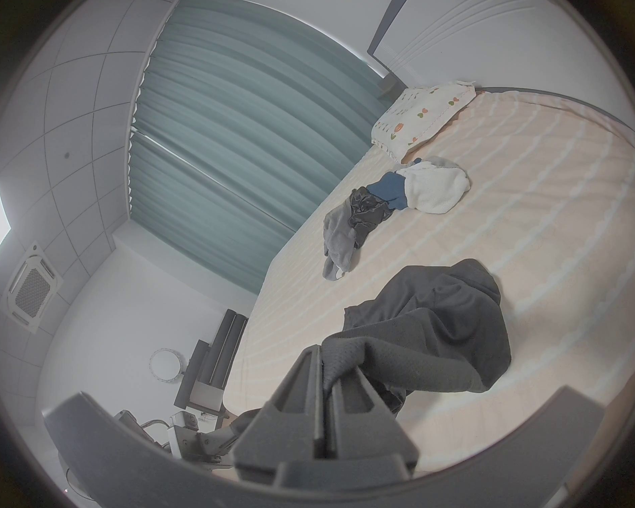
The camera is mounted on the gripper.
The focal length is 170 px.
### Is the separation between the spot at pixel (x=326, y=305) and the camera under 0.9 m? Write 1 for yes and 0 for no.
1

### How far back from the lens is the spot at pixel (x=253, y=128)? Report lengths in meters. A rough figure will do.
1.3

### Figure out whether the spot at pixel (x=360, y=198) or the spot at pixel (x=237, y=283) is nearer the camera.
spot at pixel (x=360, y=198)

### Compute the depth of the spot at pixel (x=385, y=170) in camera coordinates. Report lengths in meters. A rough figure will do.
0.7

